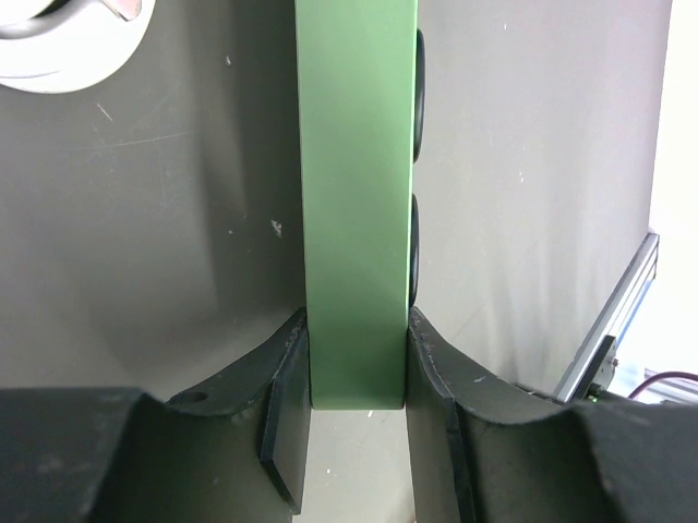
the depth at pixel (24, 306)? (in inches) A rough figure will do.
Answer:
4 in
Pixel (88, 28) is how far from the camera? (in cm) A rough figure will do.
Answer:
8 cm
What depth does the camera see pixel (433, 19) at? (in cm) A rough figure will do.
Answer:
18 cm
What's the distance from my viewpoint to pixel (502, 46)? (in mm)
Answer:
218 mm
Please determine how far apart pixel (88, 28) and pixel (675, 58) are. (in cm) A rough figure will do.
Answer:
60 cm
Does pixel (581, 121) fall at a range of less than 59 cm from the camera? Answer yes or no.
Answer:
yes
